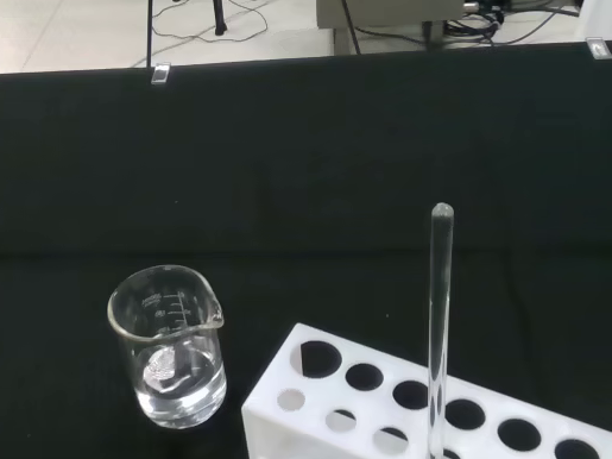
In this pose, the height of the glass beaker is 9.9 cm.
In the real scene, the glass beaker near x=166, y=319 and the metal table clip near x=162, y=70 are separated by 46.5 cm, point to point.
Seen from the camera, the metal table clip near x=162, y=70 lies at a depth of 89.0 cm.
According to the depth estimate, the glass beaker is 51.9 cm from the camera.
